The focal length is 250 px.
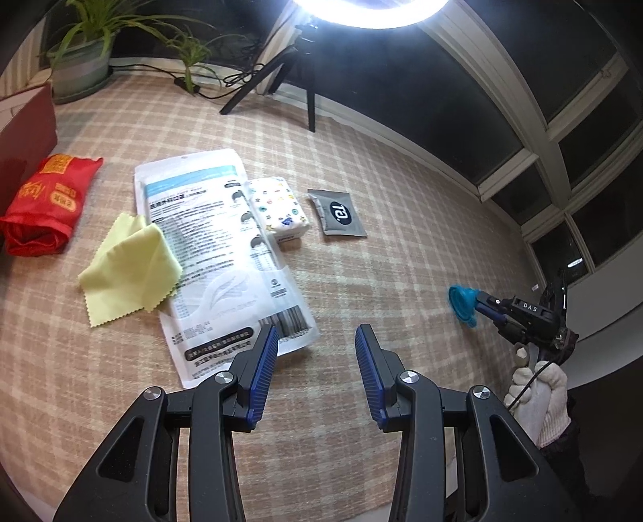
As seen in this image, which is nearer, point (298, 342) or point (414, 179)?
point (298, 342)

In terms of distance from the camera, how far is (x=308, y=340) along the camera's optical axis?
0.210 meters

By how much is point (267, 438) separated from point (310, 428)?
0.134ft

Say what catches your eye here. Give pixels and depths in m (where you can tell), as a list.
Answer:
- funnel (462, 303): 0.348 m
- dotted tissue pack (277, 209): 0.247 m
- yellow cloth (129, 269): 0.160 m
- grey pouch (340, 213): 0.325 m
- dark red box (24, 129)
- white mask packet (225, 257): 0.201 m

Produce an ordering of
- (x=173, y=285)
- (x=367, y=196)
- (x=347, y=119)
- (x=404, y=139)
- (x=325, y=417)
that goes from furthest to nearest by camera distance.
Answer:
(x=404, y=139) > (x=347, y=119) > (x=367, y=196) > (x=325, y=417) > (x=173, y=285)

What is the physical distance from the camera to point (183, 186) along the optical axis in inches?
8.45

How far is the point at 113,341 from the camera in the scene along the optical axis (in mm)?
142

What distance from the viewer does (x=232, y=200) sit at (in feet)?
0.741

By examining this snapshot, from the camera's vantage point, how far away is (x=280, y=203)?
9.92 inches

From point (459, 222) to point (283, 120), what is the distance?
19.39 inches

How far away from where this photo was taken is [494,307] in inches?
11.75

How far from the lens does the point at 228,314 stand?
0.605 ft

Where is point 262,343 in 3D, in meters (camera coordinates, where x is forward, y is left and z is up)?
(0.102, 0.023, -0.033)

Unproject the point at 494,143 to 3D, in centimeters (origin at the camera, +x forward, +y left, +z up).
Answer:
(61.2, -61.6, 42.8)

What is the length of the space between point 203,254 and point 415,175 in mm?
541

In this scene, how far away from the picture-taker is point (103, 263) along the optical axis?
0.150m

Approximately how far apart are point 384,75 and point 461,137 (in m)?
0.346

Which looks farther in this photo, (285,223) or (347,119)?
(347,119)
